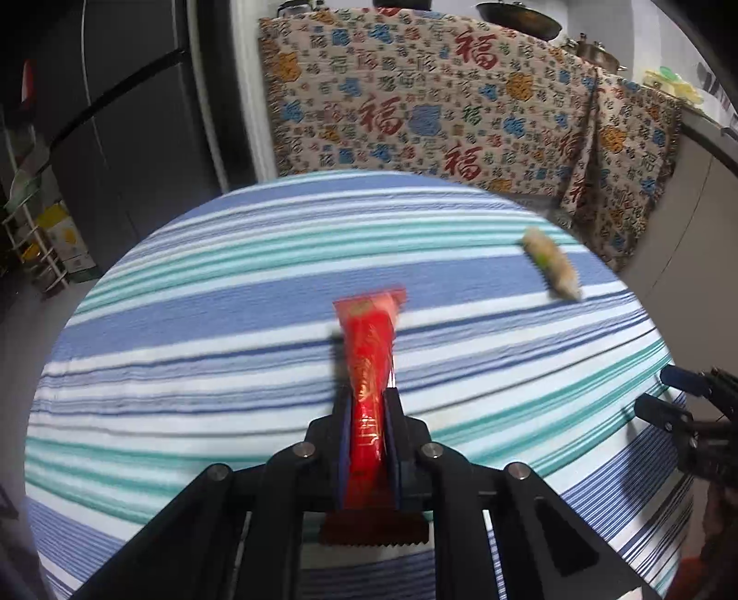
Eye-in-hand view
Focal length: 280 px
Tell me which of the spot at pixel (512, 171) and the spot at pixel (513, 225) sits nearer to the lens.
The spot at pixel (513, 225).
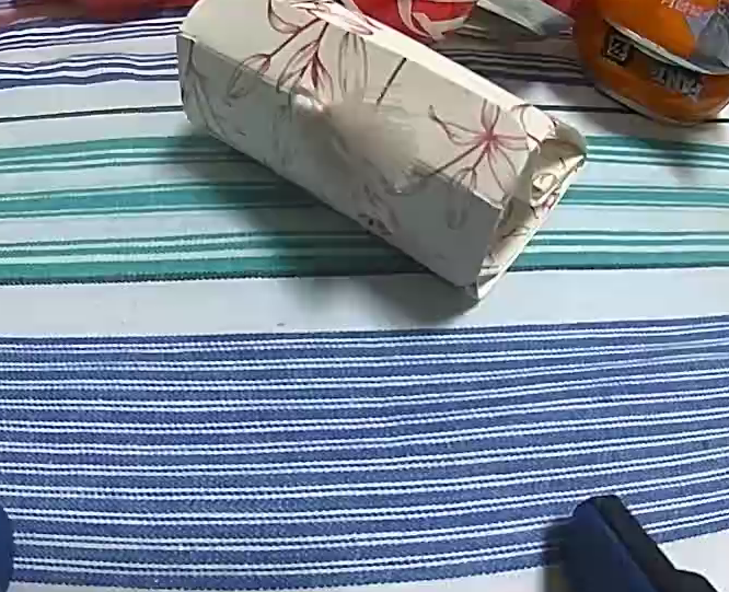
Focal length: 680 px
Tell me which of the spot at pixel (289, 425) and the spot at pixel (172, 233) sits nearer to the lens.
The spot at pixel (289, 425).
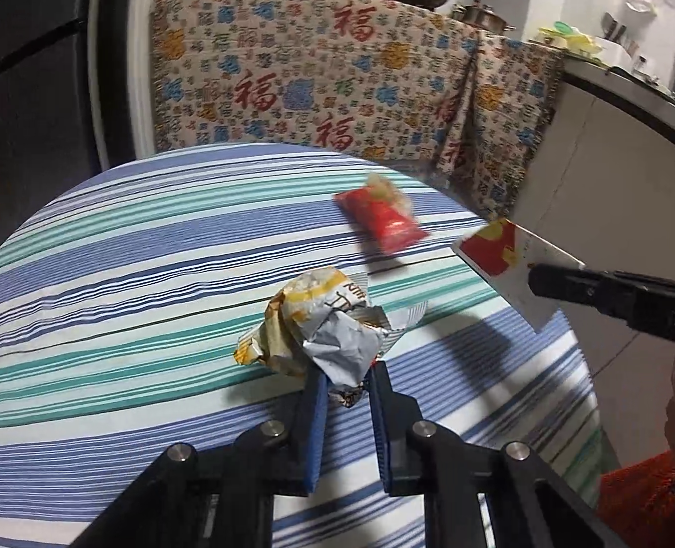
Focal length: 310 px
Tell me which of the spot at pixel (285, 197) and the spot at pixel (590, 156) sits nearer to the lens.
The spot at pixel (285, 197).
